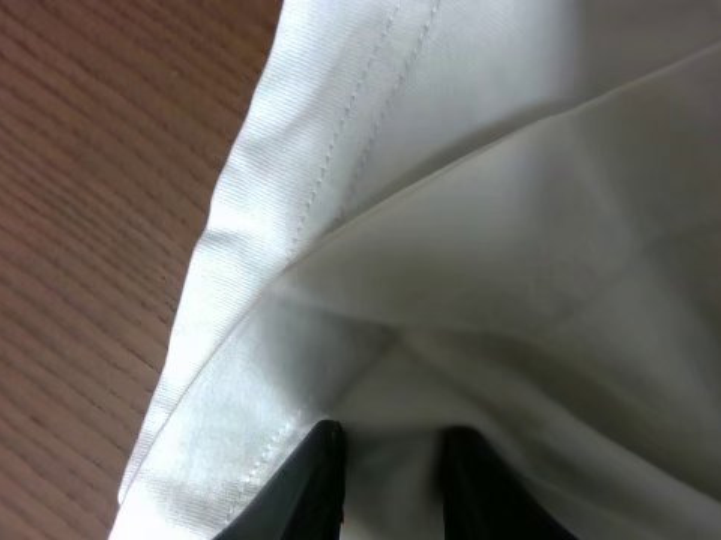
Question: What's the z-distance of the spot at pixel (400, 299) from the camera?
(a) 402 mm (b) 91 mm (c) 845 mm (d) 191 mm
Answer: b

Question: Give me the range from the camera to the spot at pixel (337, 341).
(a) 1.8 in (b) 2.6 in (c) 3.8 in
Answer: c

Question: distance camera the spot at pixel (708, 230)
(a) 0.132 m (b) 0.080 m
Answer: b

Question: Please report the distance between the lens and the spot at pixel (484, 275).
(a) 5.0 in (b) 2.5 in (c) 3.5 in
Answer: c

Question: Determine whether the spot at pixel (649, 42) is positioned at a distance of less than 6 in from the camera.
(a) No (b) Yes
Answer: b

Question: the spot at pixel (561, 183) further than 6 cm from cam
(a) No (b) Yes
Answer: b

